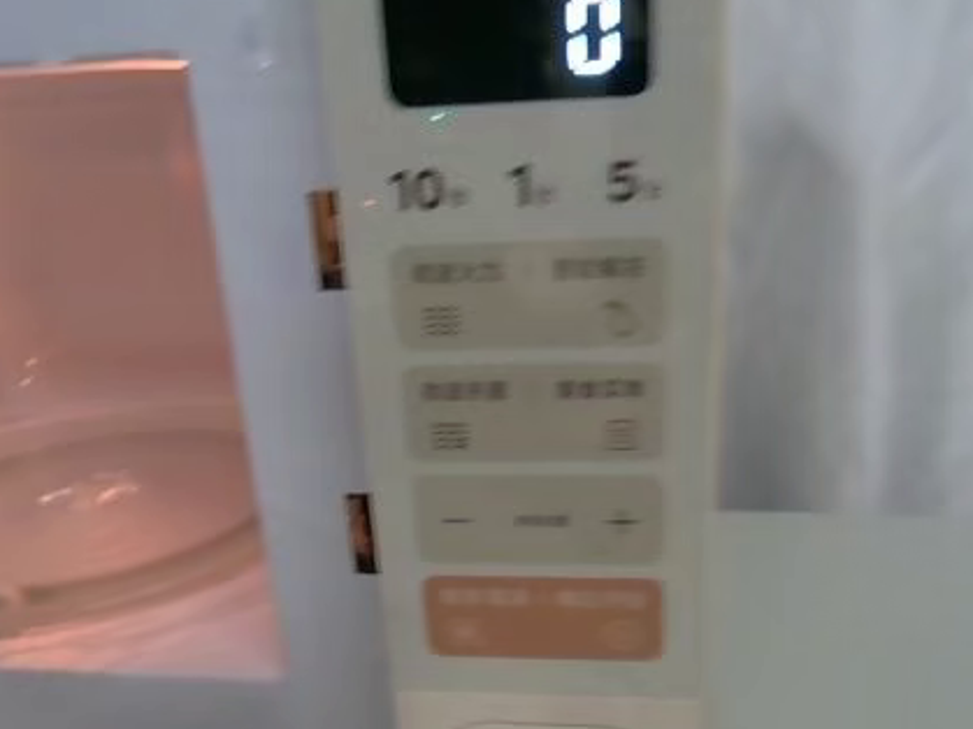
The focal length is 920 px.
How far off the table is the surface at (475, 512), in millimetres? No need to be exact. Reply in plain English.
Its height is 115 mm.
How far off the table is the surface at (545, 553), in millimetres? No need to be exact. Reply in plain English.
Its height is 105 mm.
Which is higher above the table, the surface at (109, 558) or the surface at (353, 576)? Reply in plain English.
The surface at (353, 576) is higher.
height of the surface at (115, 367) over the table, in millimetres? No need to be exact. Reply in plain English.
It's 63 mm up.
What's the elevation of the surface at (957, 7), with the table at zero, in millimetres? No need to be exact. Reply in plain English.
It's 234 mm up.
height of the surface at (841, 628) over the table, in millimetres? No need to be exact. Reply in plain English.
Its height is 0 mm.
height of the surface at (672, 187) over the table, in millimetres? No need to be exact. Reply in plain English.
Its height is 188 mm.
